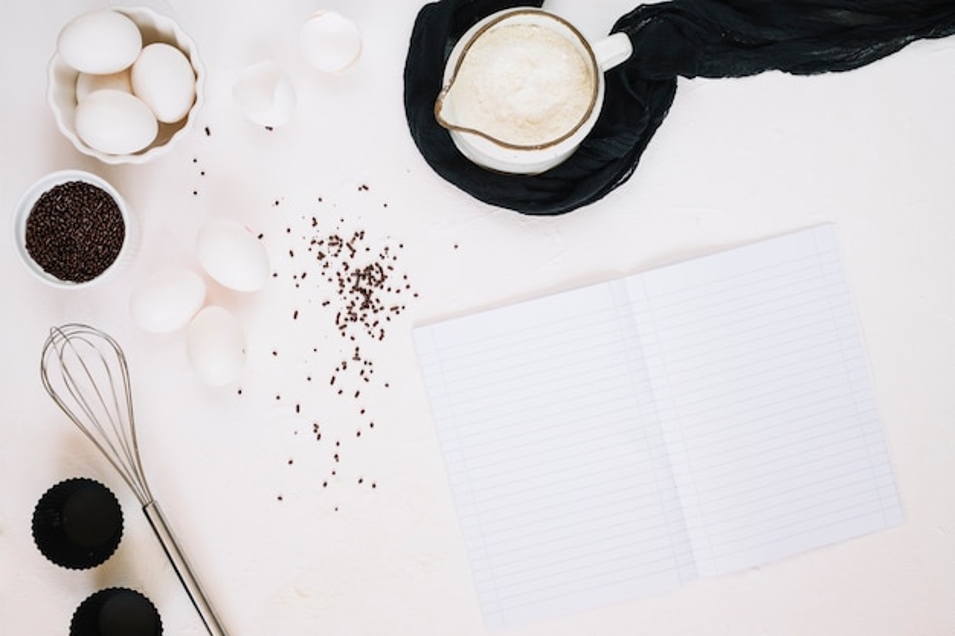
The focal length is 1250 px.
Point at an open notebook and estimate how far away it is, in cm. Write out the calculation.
Pixel: (658, 427)
Endpoints: (452, 482), (868, 372)
Span in pixels = sqrt((868 - 452)**2 + (482 - 372)**2) = 430 px
Physical span ~ 30.7 cm
Depth = focal length * physical span / span in pixels = 1250 * 30.7 / 430 = 89.2 cm
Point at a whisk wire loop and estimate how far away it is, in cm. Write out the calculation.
Pixel: (96, 395)
Endpoints: (61, 327), (148, 502)
Span in pixels = sqrt((148 - 61)**2 + (502 - 327)**2) = 195 px
Physical span ~ 13.7 cm
Depth = focal length * physical span / span in pixels = 1250 * 13.7 / 195 = 87.8 cm
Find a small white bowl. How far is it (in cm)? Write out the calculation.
Pixel: (148, 37)
Endpoints: (61, 131), (194, 44)
Span in pixels = sqrt((194 - 61)**2 + (131 - 44)**2) = 159 px
Physical span ~ 10.5 cm
Depth = focal length * physical span / span in pixels = 1250 * 10.5 / 159 = 82.5 cm
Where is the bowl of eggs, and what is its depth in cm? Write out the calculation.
Pixel: (124, 84)
Endpoints: (102, 9), (147, 160)
Span in pixels = sqrt((147 - 102)**2 + (160 - 9)**2) = 158 px
Physical span ~ 10.2 cm
Depth = focal length * physical span / span in pixels = 1250 * 10.2 / 158 = 80.7 cm
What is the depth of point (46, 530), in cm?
84.1
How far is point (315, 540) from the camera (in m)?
0.88
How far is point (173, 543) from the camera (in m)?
0.86
